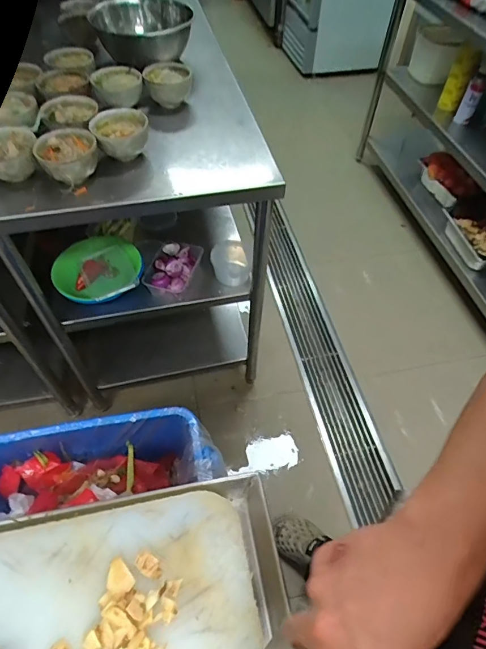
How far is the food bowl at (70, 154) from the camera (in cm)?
77.5
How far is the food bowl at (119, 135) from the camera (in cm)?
82.5
